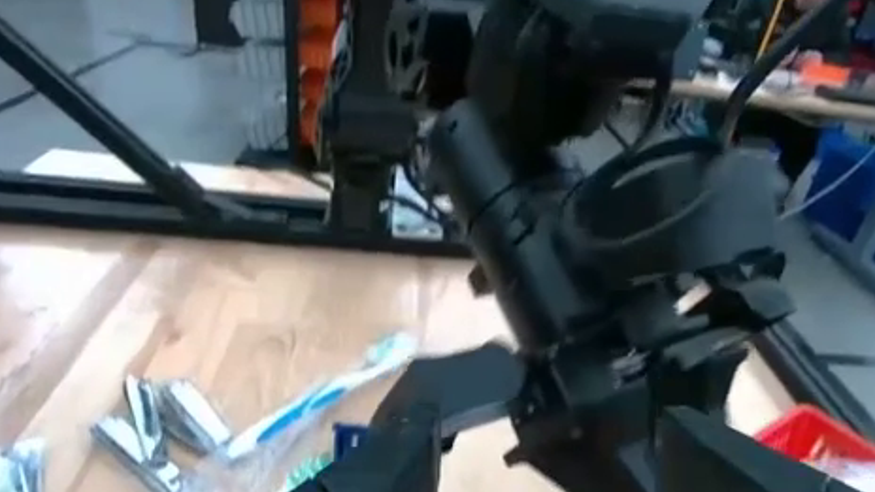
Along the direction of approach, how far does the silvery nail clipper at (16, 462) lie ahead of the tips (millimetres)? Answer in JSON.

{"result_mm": 183}

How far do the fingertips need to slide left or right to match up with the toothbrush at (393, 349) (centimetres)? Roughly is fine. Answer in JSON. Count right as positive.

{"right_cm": -8}

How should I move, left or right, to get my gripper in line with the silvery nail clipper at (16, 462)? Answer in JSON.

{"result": "left"}

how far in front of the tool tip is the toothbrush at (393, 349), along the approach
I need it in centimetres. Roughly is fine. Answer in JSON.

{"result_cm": 33}

